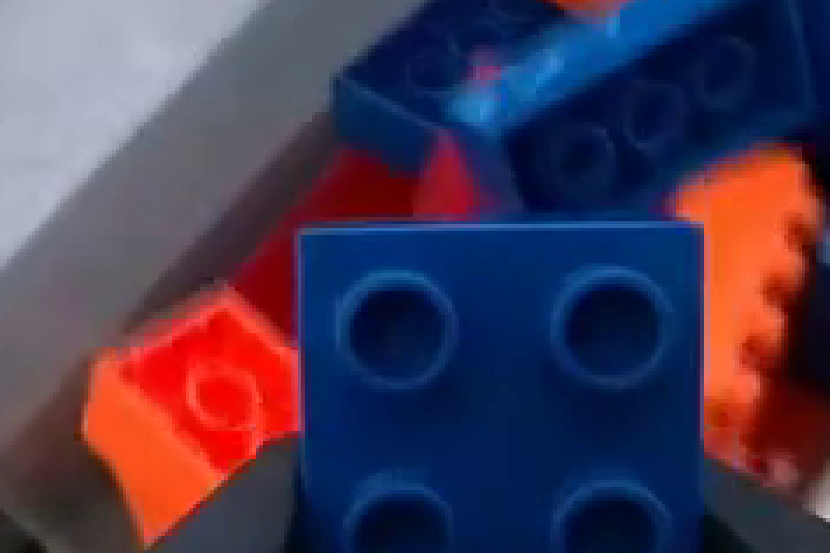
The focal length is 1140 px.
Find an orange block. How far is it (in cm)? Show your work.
Position in the image: (194, 390)
Edges: (107, 463), (279, 331)
Apparent size = √((279 − 107)² + (463 − 331)²) = 217 px
True size ≈ 3.7 cm
Distance = focal length × true size / apparent size = 1140 × 3.7 / 217 = 19.4 cm
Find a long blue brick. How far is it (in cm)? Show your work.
Position in the image: (670, 82)
Edges: (611, 16), (691, 176)
Apparent size = √((691 − 611)² + (176 − 16)²) = 179 px
True size ≈ 3.3 cm
Distance = focal length × true size / apparent size = 1140 × 3.3 / 179 = 21.0 cm
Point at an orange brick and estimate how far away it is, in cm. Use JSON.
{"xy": [754, 204], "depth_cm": 20.1}
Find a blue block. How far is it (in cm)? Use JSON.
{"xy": [499, 337], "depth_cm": 8.8}
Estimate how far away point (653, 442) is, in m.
0.087
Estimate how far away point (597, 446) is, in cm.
8.8
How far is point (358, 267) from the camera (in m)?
0.089
